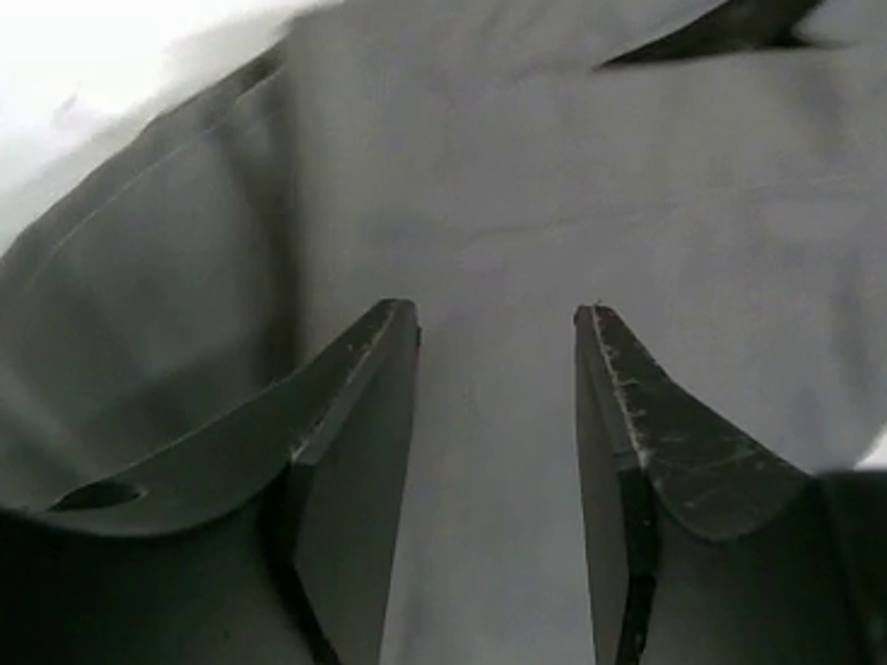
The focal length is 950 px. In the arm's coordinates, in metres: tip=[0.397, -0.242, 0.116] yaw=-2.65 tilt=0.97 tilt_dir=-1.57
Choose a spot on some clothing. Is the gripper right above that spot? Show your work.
Clothing: pixel (741, 184)
Going straight down, the gripper lands at: (288, 264)
Gap right in the image ≈ 0.158 m
Gap up in the image ≈ 0.016 m
Image right, in the arm's axes = (cos(yaw), sin(yaw)) = (cos(-2.65), sin(-2.65)) = (-0.882, -0.472)
Image up, in the arm's axes = (-sin(yaw), cos(yaw)) = (0.472, -0.882)
Move = gap right · image right + gap up · image up = 0.158 · (-0.882, -0.472) + 0.016 · (0.472, -0.882) = (-0.132, -0.089) m
New position = tip + move = (0.397, -0.242) + (-0.132, -0.089) = (0.265, -0.331) m
Distance to move = √((-0.132)² + (-0.089)²) = 0.159 m
Lined up (within 0.02 m)? 0.159 ≥ 0.02, so no
